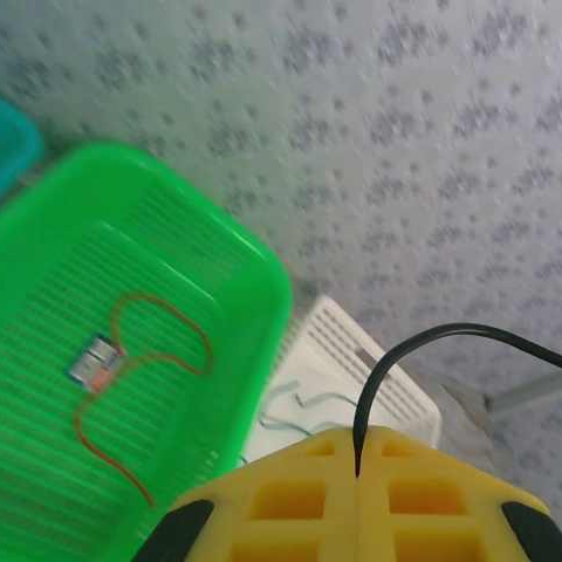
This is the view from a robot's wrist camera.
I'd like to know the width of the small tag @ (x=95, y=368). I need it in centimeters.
4.8 centimeters

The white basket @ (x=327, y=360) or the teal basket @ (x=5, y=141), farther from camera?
the white basket

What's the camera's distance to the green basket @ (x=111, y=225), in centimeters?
51.4 centimeters

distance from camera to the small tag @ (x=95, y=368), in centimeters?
43.4 centimeters

